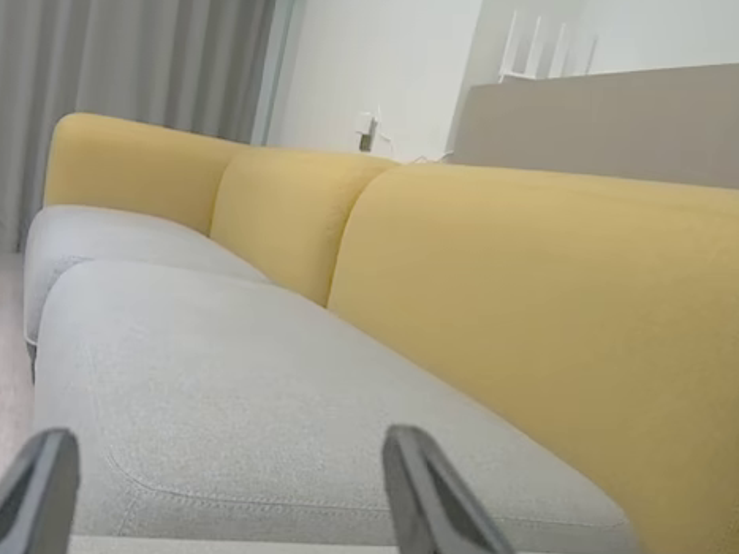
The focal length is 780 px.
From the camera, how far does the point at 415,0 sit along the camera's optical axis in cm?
235.8

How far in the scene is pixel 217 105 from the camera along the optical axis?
365.8 centimetres

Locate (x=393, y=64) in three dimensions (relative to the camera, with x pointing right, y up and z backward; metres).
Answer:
(0.058, 0.617, -2.427)

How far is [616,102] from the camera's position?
1557 mm

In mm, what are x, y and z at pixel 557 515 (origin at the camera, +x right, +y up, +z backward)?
(177, -226, -747)

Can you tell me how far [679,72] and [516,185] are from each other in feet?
1.237

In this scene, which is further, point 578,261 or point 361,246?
point 361,246

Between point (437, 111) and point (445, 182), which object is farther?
point (437, 111)

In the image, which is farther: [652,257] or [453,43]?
[453,43]

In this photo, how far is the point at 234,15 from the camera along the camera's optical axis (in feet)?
11.906

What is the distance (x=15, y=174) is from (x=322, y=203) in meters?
2.110

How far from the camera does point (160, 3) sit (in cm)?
348.4

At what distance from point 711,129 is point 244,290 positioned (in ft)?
2.603

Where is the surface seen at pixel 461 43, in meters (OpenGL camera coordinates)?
(0.215, 0.568, -2.077)

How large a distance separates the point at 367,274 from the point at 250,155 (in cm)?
114.5

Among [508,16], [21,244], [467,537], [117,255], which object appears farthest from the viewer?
[21,244]

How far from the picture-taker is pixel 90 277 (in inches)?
53.03

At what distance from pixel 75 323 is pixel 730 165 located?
3.300 feet

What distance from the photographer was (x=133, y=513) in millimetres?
575

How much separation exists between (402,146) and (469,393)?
121.0cm

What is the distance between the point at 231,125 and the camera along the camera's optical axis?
12.120ft

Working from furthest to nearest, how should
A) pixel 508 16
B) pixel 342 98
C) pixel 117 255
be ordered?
pixel 342 98, pixel 508 16, pixel 117 255

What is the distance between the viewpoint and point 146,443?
640mm
